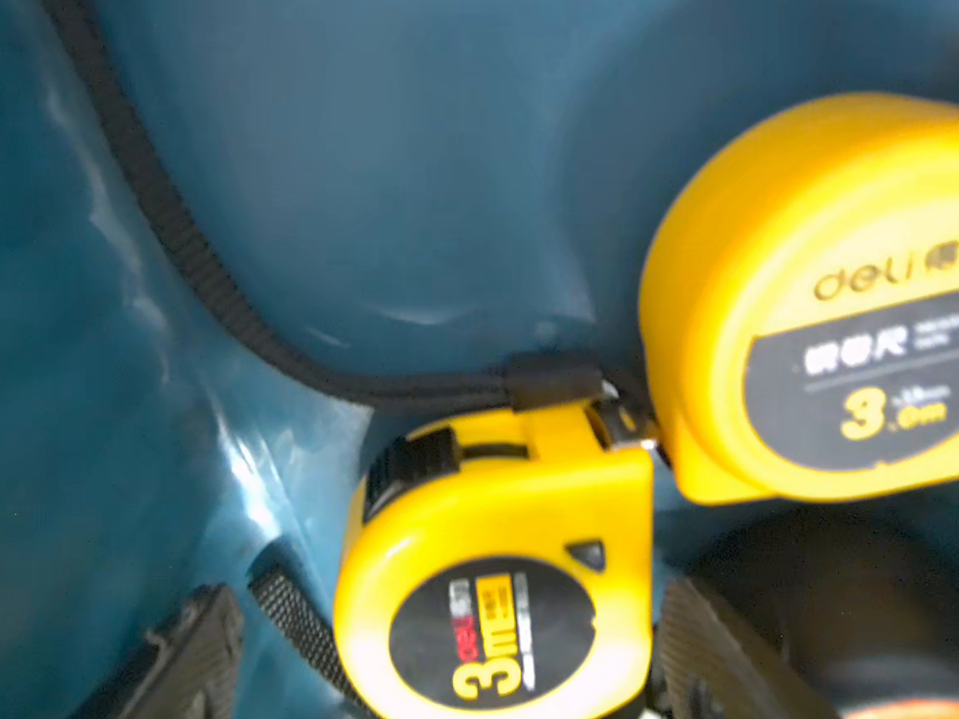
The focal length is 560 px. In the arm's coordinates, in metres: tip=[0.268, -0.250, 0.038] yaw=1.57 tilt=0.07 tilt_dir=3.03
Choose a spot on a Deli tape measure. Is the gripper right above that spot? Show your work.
Deli tape measure: at (880, 266)
Where the gripper would land: (425, 602)
Error right in the image ≈ 0.057 m
Error up in the image ≈ 0.058 m
Image right, in the arm's axes = (cos(yaw), sin(yaw)) = (cos(1.57), sin(1.57)) = (0.001, 1.000)
Image up, in the arm's axes = (-sin(yaw), cos(yaw)) = (-1.000, 0.001)
Move = error right × image right + error up × image up = 0.057 × (0.001, 1.000) + 0.058 × (-1.000, 0.001) = (-0.058, 0.057) m
Target = tip + move = (0.268, -0.250) + (-0.058, 0.057) = (0.210, -0.193) m
Distance to move = √((-0.058)² + 0.057²) = 0.081 m
Lined up (within 0.02 m)? 0.081 ≥ 0.02, so no
